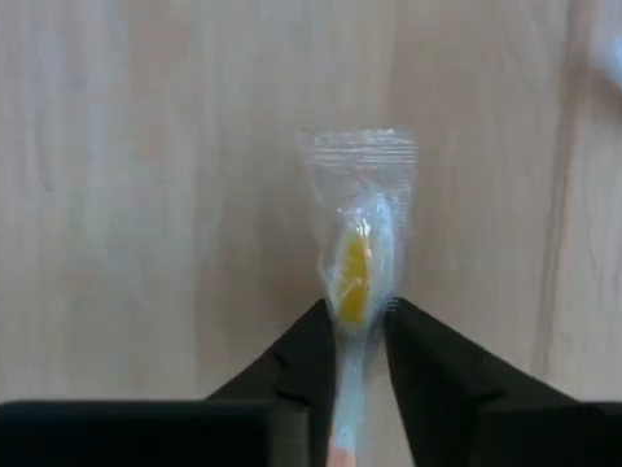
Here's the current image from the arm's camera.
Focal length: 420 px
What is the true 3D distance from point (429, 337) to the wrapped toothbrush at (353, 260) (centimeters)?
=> 2.4
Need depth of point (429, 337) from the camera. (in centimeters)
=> 7.9
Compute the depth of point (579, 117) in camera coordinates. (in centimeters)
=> 10.8
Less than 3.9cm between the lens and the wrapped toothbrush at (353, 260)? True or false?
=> false
